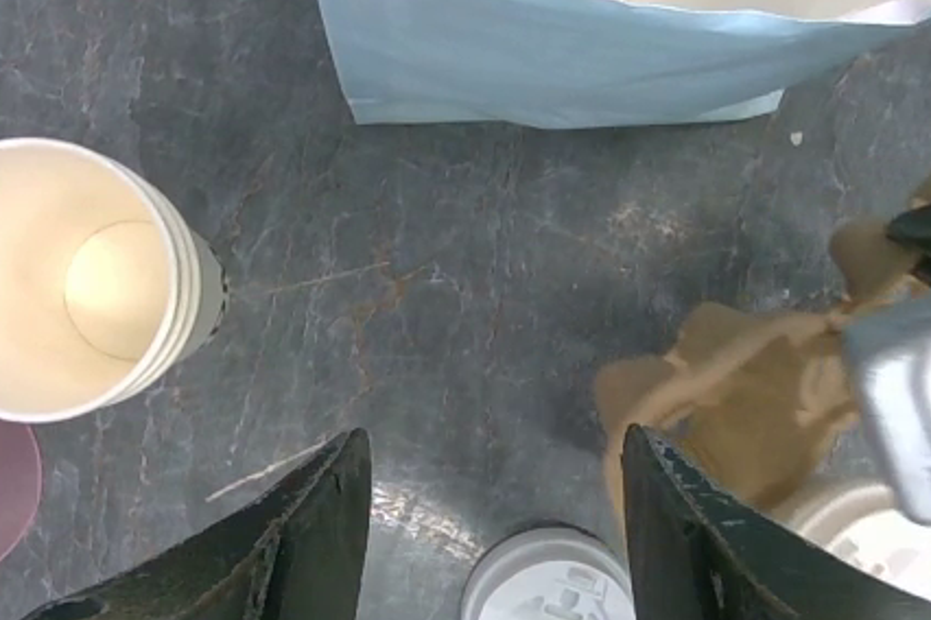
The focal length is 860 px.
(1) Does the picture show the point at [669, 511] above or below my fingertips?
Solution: below
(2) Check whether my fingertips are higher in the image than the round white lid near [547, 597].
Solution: yes
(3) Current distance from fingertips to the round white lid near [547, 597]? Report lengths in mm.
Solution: 279 mm
